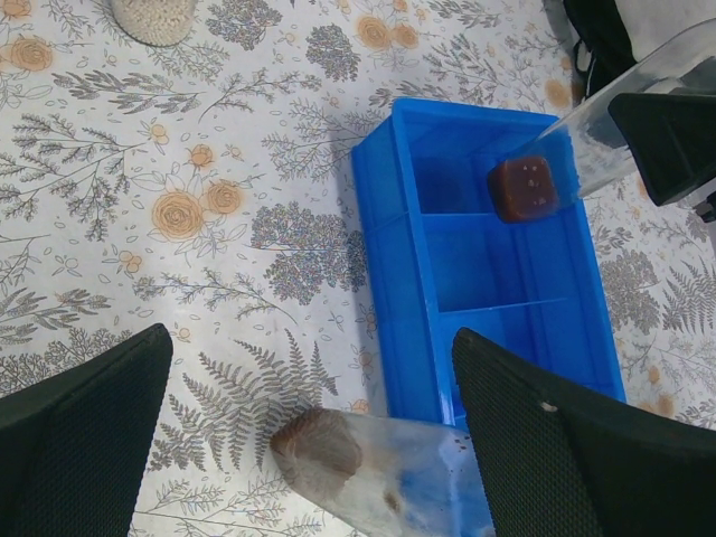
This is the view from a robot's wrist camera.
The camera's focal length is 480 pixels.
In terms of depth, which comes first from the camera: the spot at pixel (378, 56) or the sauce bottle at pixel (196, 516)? I don't see the sauce bottle anywhere in the frame.
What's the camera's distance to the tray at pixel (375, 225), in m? 0.423 m
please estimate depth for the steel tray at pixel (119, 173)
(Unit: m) This photo doesn't show any steel tray.
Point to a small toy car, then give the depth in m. I can't answer that: there isn't a small toy car in the photo.
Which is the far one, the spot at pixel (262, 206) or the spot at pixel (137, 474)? the spot at pixel (262, 206)
